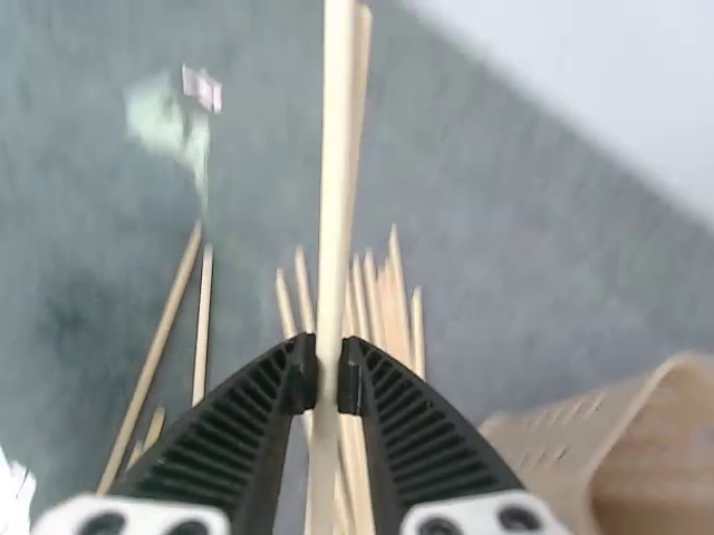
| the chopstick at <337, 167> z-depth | 11.9 cm. |
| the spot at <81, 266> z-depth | 31.3 cm. |
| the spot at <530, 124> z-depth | 41.4 cm. |
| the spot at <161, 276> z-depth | 31.9 cm. |
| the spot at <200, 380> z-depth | 29.8 cm. |
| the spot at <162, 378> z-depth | 29.6 cm. |
